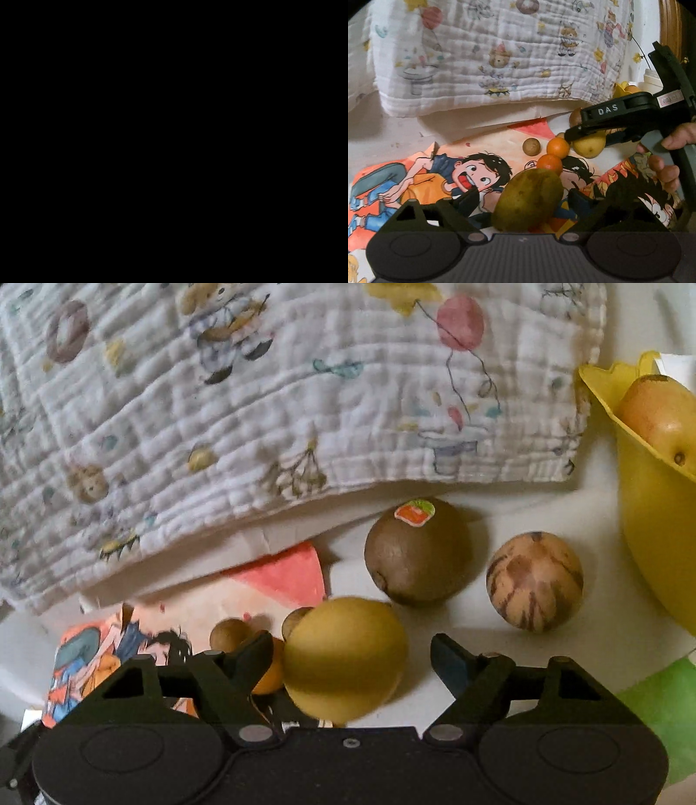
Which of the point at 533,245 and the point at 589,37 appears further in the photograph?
the point at 589,37

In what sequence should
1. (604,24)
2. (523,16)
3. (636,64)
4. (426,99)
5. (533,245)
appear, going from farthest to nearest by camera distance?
(636,64) → (604,24) → (523,16) → (426,99) → (533,245)

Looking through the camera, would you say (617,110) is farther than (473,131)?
No

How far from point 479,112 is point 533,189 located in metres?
0.14

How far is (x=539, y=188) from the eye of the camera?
11.8cm

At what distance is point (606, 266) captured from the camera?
3.9 cm

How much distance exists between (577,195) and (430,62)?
0.18 metres

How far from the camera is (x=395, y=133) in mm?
183

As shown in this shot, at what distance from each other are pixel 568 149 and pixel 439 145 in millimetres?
202

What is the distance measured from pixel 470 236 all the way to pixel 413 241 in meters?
0.03

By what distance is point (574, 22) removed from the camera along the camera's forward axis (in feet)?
0.64

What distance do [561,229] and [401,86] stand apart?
207 millimetres

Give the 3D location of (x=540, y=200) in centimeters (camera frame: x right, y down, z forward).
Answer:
(1.3, 3.7, 11.5)

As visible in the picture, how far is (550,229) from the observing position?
0.472 feet

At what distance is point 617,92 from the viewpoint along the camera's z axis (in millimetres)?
328

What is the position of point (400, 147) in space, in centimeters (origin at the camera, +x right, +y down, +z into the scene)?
(-19.1, -0.5, 19.7)

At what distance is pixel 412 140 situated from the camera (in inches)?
7.99

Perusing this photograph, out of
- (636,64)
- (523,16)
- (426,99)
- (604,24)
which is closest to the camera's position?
(426,99)

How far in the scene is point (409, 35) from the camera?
8.8 cm

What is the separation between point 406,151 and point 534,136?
0.718ft

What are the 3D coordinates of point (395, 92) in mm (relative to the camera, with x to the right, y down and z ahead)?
(-119, -53, 106)

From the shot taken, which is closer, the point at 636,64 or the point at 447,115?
the point at 447,115

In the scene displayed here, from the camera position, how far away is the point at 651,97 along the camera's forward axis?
11.4 cm
